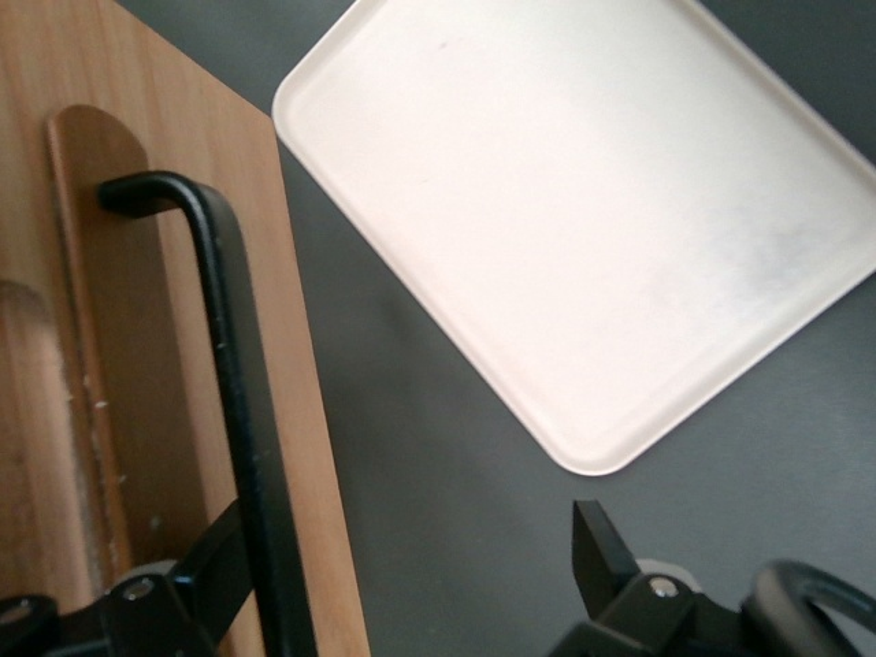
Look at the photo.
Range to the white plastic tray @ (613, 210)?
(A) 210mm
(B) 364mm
(B) 364mm
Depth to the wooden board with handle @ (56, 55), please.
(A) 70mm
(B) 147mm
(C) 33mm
(B) 147mm
